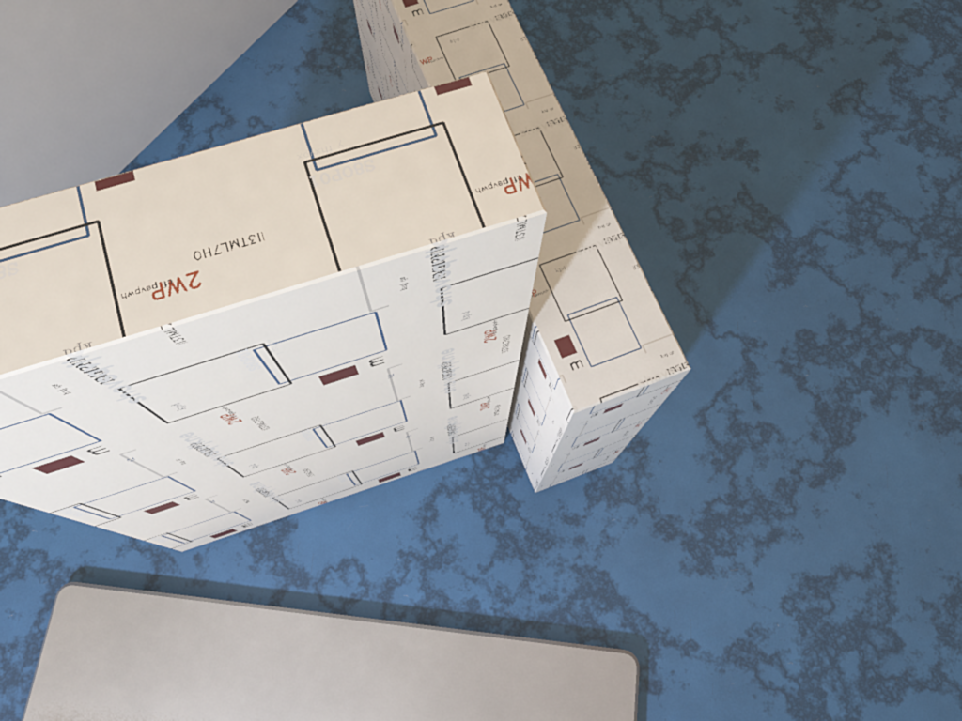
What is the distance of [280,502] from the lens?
450 millimetres

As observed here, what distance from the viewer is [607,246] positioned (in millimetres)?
342

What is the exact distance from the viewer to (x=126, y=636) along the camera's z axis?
0.46 meters

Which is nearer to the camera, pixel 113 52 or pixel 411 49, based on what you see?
pixel 411 49

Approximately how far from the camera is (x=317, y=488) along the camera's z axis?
17.67 inches

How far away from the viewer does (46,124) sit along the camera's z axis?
1.594ft

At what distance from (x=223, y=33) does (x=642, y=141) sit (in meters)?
0.30

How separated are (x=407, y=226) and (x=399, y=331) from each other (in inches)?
2.22

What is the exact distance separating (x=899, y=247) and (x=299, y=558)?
1.455 ft

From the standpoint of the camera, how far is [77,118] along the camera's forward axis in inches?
19.80

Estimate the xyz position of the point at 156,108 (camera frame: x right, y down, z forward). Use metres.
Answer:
(-0.221, -0.172, 0.555)

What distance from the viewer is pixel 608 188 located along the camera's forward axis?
22.24 inches

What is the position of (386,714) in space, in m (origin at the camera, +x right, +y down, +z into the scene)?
(-0.052, 0.193, 0.444)

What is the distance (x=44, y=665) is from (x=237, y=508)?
0.479 feet

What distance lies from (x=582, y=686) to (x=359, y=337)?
10.98 inches

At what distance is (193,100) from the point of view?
58.2 centimetres

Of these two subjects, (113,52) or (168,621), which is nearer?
(168,621)

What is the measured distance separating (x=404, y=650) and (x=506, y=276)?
274 millimetres

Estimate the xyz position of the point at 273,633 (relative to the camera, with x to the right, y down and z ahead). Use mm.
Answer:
(-116, 153, 457)

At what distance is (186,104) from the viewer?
57.8cm

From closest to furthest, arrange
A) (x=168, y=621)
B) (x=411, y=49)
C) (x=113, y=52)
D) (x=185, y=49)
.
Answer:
(x=411, y=49) < (x=168, y=621) < (x=113, y=52) < (x=185, y=49)

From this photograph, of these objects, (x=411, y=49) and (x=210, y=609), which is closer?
(x=411, y=49)

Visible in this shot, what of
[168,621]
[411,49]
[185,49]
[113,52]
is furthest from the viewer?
[185,49]
